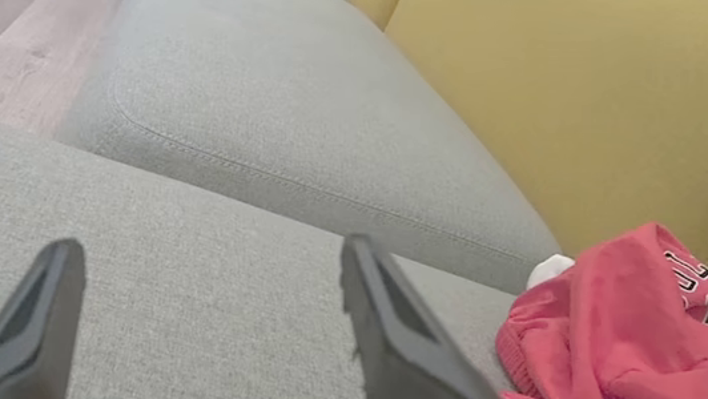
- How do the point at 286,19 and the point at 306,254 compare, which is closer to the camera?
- The point at 306,254.
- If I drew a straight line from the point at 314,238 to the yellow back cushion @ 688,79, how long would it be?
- 53.4 cm.
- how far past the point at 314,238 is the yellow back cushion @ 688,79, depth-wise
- 33.7 cm.
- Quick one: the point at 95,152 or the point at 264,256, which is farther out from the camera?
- The point at 95,152.
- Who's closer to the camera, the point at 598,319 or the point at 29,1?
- The point at 598,319.
